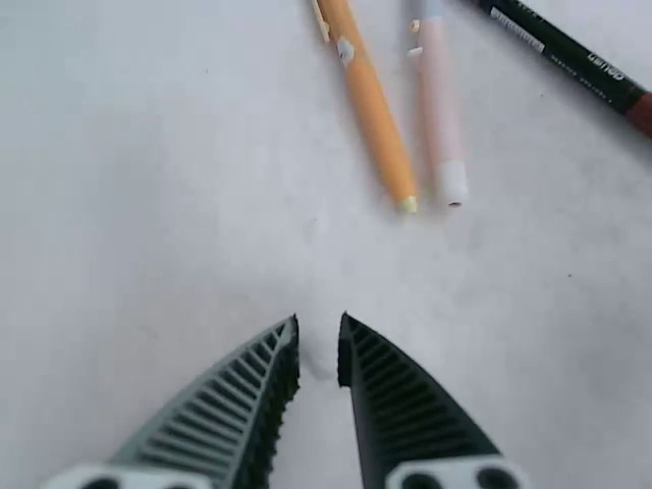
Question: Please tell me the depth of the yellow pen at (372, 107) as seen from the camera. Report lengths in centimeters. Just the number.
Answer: 18.4

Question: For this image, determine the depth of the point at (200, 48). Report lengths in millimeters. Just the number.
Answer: 215

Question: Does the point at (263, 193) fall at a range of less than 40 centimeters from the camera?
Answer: yes

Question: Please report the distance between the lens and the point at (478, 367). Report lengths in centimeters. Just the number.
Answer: 15.3

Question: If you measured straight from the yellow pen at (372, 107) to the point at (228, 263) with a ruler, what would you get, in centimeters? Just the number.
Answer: 8.4

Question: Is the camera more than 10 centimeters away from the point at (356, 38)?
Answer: yes

